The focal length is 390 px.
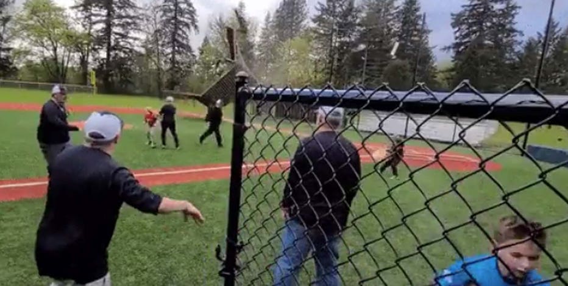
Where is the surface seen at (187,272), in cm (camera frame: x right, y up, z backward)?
(-99, -133, -404)

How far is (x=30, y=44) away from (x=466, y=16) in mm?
46264

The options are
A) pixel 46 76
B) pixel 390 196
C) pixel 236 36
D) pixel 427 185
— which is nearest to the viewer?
pixel 390 196

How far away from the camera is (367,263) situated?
14.9 feet

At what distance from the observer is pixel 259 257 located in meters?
4.45

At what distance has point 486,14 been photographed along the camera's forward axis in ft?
111

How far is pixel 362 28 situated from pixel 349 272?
41391 millimetres

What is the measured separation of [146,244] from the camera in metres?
4.63

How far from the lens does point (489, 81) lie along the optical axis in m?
29.2

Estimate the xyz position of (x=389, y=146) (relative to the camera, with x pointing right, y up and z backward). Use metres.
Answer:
(0.58, -0.02, -2.17)

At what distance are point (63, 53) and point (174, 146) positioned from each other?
135 ft

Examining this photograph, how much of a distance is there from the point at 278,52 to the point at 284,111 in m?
45.5

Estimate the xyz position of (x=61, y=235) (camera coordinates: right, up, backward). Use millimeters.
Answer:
(-1308, -546, -2312)

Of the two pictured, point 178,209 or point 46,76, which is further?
point 46,76

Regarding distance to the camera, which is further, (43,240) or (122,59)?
(122,59)

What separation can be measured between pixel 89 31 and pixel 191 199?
48609mm

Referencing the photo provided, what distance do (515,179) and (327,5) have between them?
3940 centimetres

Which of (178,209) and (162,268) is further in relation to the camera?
(162,268)

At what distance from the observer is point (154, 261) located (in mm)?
4219

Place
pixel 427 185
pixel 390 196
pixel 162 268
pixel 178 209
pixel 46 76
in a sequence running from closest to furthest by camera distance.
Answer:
pixel 390 196
pixel 178 209
pixel 162 268
pixel 427 185
pixel 46 76

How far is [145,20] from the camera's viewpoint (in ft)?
165

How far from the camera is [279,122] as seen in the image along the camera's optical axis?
6.37ft

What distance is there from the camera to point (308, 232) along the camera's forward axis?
2.41m
